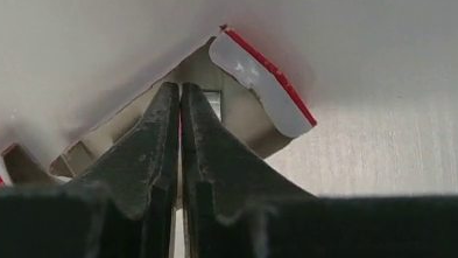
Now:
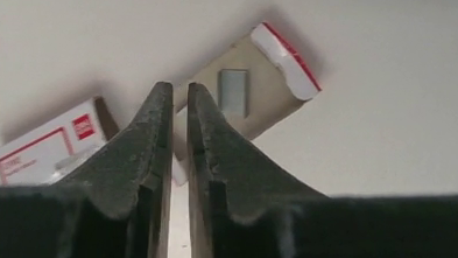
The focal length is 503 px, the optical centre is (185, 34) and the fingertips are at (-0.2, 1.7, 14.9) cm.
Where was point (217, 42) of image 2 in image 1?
[159, 58]
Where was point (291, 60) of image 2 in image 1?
[271, 80]
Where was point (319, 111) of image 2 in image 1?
[311, 146]
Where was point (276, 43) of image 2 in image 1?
[247, 58]
